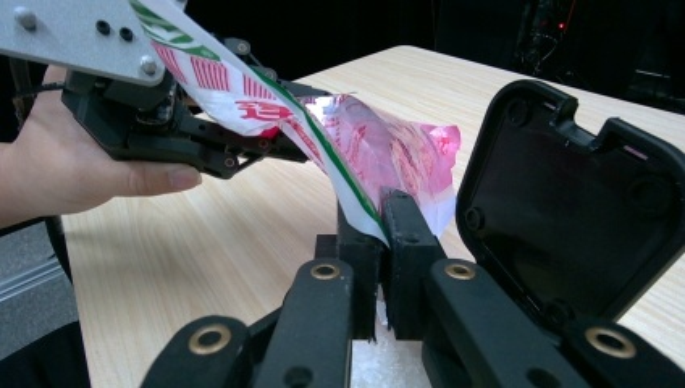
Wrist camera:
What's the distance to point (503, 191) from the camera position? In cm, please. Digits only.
13.4

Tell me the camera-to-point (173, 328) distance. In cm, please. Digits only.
23.6

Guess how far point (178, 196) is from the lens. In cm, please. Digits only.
35.1

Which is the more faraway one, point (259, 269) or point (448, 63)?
point (448, 63)

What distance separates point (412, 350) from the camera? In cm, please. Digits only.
20.9

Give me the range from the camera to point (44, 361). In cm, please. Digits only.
31.5

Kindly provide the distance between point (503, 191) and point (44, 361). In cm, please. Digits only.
40.7

